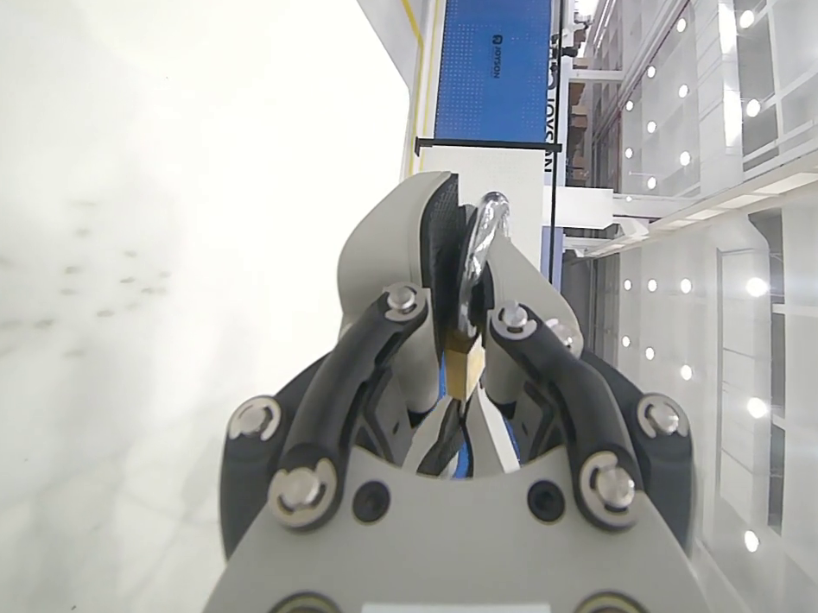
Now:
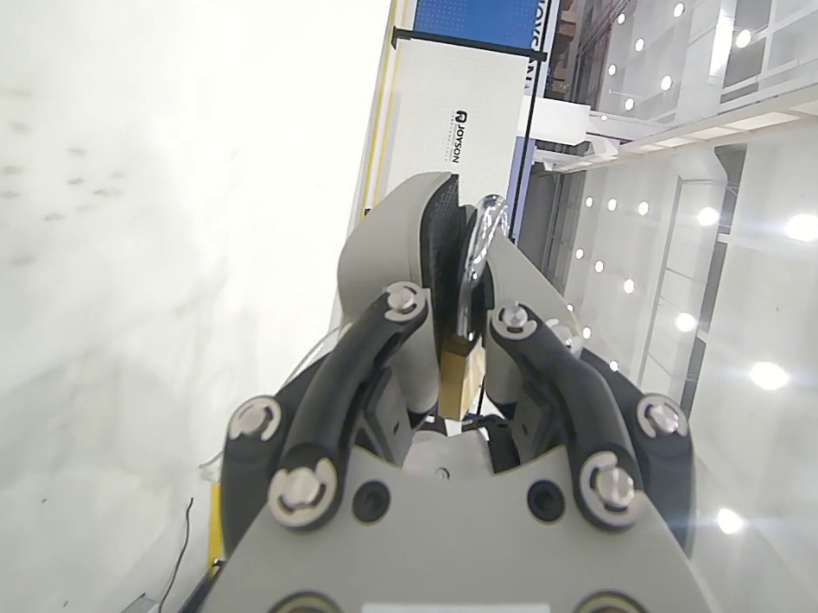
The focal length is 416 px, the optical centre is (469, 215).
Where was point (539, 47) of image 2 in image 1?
[553, 139]
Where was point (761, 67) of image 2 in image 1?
[777, 132]
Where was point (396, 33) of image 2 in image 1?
[418, 142]
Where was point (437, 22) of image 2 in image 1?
[455, 129]
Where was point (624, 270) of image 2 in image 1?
[677, 355]
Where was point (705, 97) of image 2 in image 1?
[726, 167]
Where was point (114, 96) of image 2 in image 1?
[166, 205]
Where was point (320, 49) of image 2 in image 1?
[345, 158]
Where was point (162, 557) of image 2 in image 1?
out of view
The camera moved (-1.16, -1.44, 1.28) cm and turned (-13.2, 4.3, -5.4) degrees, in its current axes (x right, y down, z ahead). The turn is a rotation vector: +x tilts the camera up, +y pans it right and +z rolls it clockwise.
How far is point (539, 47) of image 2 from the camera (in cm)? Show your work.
Same point in image 1: (553, 139)
Lens distortion: small
Without the rotation = (553, 139) rotated by (13.2, -4.3, 5.4) degrees = (537, 43)
Disparity in y = 43 - 47 = -4 px, too small to triangulate
Depth by eye ≈ 310.1 cm
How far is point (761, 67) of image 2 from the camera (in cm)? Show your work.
Same point in image 1: (777, 132)
Lens distortion: too large to triangulate
Depth by eye ≈ 495.0 cm
